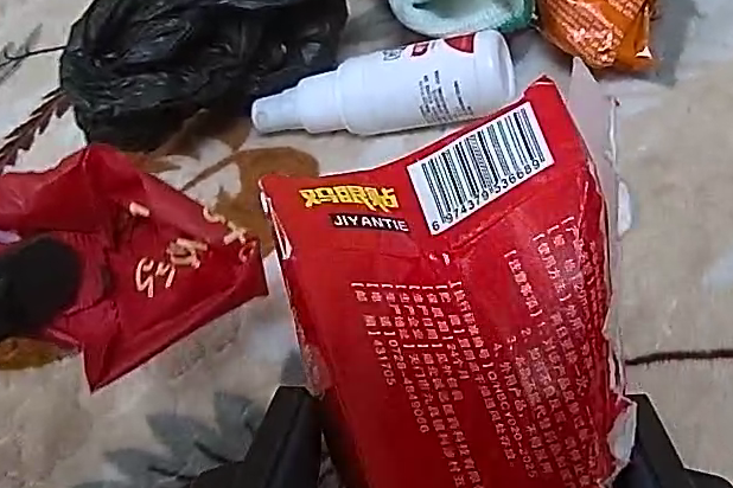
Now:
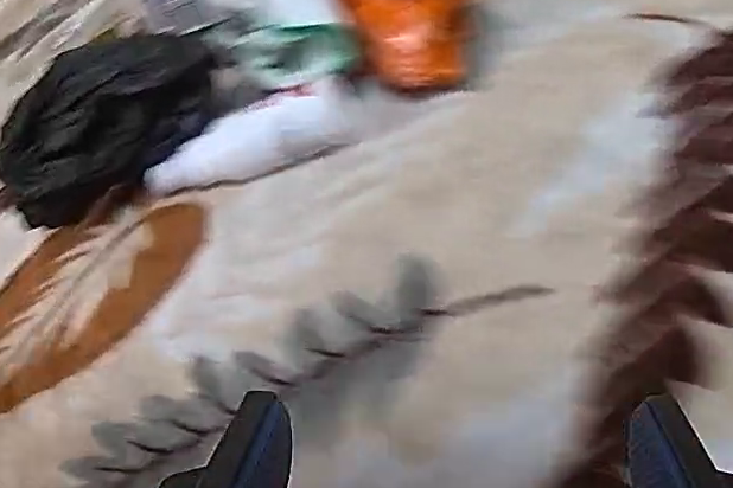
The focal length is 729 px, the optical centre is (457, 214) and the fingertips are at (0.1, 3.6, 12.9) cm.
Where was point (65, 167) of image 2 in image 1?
[150, 85]
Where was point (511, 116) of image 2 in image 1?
[710, 128]
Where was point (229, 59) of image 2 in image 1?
out of view
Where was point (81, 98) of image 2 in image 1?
[182, 6]
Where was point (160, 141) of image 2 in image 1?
[270, 70]
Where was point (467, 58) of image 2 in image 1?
[658, 44]
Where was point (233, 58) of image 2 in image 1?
out of view
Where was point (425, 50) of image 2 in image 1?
[619, 24]
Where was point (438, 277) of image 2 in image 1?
[620, 315]
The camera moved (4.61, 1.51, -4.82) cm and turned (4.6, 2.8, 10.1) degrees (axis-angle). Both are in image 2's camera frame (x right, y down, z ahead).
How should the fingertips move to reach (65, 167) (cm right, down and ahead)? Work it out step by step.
In image 1: (150, 85)
Lens distortion: noticeable, but triangulation still works here
Without the rotation = (150, 85) rotated by (-4.6, -2.8, -10.1) degrees = (97, 202)
Parallax in y = 202 - 167 = 35 px
Pixels from centre = 202 - 214 = -12 px
Depth = (focal length * move down - pixels from centre * move ahead) / parallax = (729 * 1.51 - (-12) * (-4.82)) / 35 = (1100.79 - 57.84) / 35 = 1042.95 / 35 = 29.8 cm
Right of the camera: about -17.9 cm
Down from the camera: about -2.1 cm
From the fingertips = (right, down, depth) - fingertips = (-17.9, -2.1, 29.8) - (0.1, 3.6, 12.9) = (-18.0, -5.7, 16.9) cm
Between the fingers? no
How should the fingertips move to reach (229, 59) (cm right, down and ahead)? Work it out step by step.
In image 1: out of view, so can't triangulate
Depth: about 33.9 cm
Right of the camera: about -11.2 cm
Down from the camera: about -7.6 cm
From the fingertips = (right, down, depth) - fingertips = (-11.2, -7.6, 33.9) - (0.1, 3.6, 12.9) = (-11.3, -11.2, 21.0) cm
Between the fingers? no
